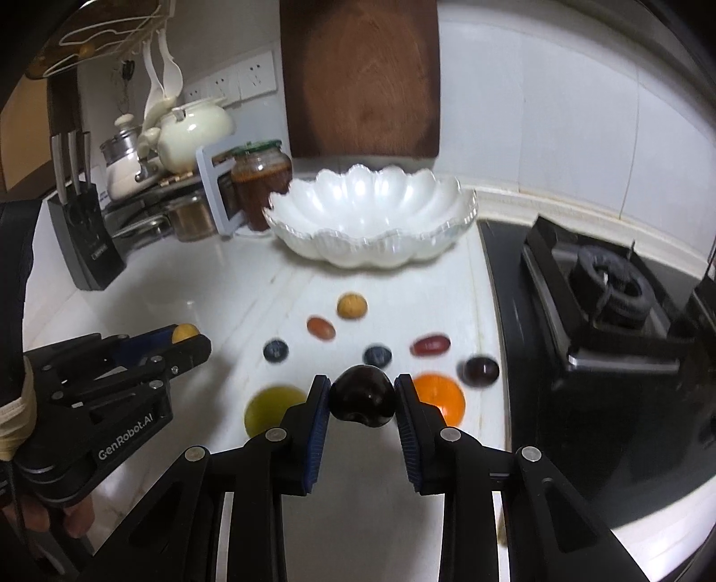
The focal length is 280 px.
whats closer to the camera point <403, 258> or point <277, 102>
When point <403, 258> and point <277, 102> are compared by distance to the camera, the closer is point <403, 258>.
Camera distance of point <493, 333>?
Seen from the camera, point <493, 333> lies at a depth of 23.7 cm.
what is distance of point <157, 474> to the camera
Measured from the camera, point <157, 474> is 14.3 cm away.
Depth reading at point <197, 284>?
From the lens, point <197, 284> is about 33.5 cm away.
In this picture, how far from the camera is point <207, 334>?
The z-distance from the camera to point <207, 334> is 26.1 cm.
